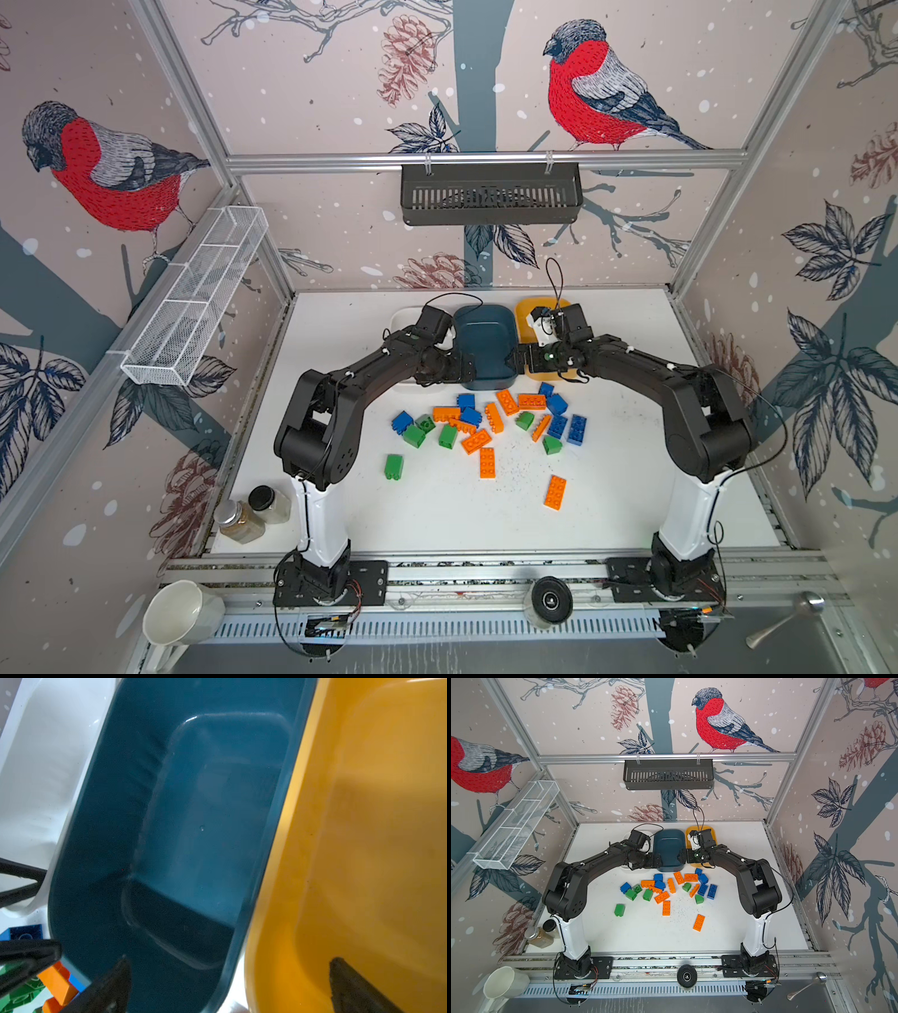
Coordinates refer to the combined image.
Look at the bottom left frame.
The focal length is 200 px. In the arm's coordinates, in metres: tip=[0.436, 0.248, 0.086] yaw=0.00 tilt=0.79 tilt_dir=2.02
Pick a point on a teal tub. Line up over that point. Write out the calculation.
Teal tub: at (193, 817)
Going straight down, the gripper lands at: (230, 966)
Gap right in the image ≈ -0.063 m
Gap up in the image ≈ 0.104 m
Image right, in the arm's axes = (cos(yaw), sin(yaw)) = (cos(0.00), sin(0.00)) = (1.000, 0.000)
Image up, in the arm's axes = (-sin(yaw), cos(yaw)) = (0.000, 1.000)
Move = gap right × image right + gap up × image up = -0.063 × (1.000, 0.000) + 0.104 × (0.000, 1.000) = (-0.063, 0.104) m
Goal = tip + move = (0.436, 0.248) + (-0.063, 0.104) = (0.373, 0.352) m
Length of the move = √((-0.063)² + 0.104²) = 0.122 m
Lined up already (within 0.02 m)? 0.122 ≥ 0.02, so no
